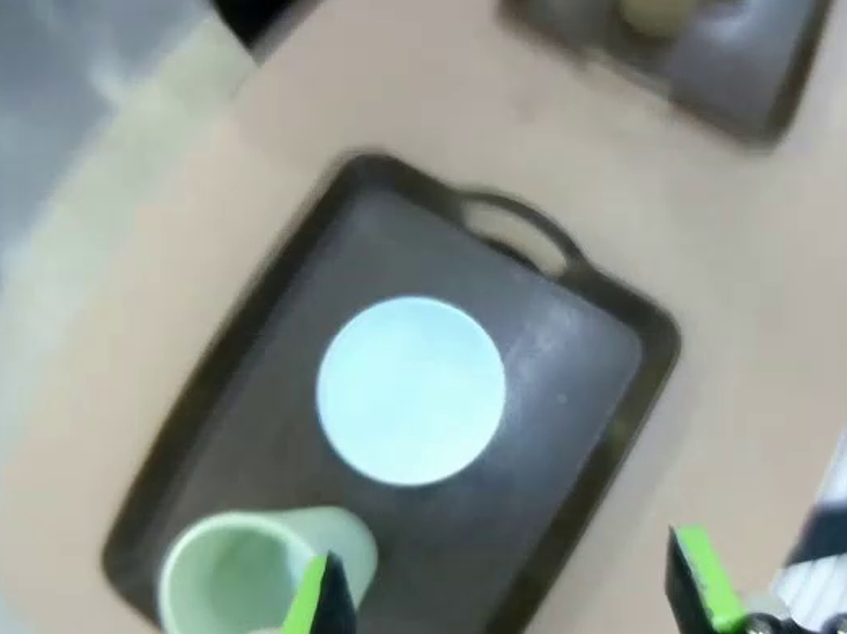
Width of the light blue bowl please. Approx. 0.116 meters.
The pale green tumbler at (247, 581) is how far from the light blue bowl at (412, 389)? Approx. 0.154 meters.
